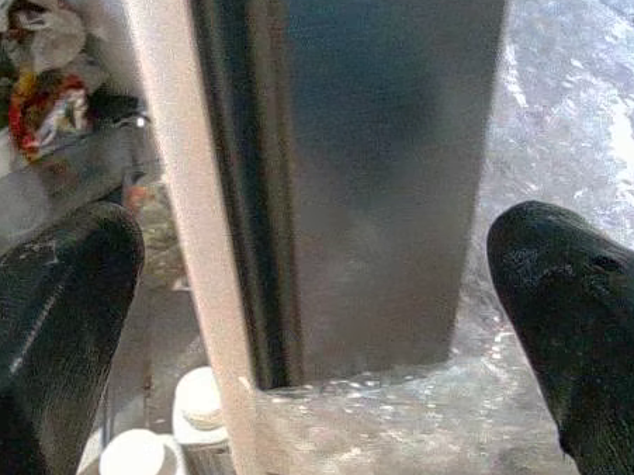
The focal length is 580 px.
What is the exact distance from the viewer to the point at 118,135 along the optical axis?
2.448 ft

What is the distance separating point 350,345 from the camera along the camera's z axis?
0.498 ft

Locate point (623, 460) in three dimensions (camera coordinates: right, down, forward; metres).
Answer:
(0.036, 0.026, 0.070)

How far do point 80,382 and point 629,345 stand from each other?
0.217ft

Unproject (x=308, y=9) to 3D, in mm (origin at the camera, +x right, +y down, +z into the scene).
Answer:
(-2, -39, 97)

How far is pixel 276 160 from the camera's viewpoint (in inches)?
4.53

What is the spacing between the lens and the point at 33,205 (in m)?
0.69

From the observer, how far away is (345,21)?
0.10 meters

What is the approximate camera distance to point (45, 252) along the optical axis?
0.07 meters

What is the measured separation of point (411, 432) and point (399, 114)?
3.41 inches

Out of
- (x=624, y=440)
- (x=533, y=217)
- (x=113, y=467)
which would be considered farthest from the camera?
(x=113, y=467)

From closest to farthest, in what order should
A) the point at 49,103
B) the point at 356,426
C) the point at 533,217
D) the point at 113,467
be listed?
the point at 533,217 → the point at 356,426 → the point at 113,467 → the point at 49,103

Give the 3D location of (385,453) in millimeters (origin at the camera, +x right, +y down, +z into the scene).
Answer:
(18, 57, 155)

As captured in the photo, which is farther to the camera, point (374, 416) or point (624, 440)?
point (374, 416)

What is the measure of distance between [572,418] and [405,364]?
81mm

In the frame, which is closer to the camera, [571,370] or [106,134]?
[571,370]

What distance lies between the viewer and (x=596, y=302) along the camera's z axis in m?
0.07

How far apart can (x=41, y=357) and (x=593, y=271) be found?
0.222ft

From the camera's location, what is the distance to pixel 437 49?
10.4 cm

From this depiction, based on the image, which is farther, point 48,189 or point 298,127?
point 48,189

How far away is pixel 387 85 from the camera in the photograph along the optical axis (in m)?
0.11

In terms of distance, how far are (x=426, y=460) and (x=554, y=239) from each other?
3.61 inches
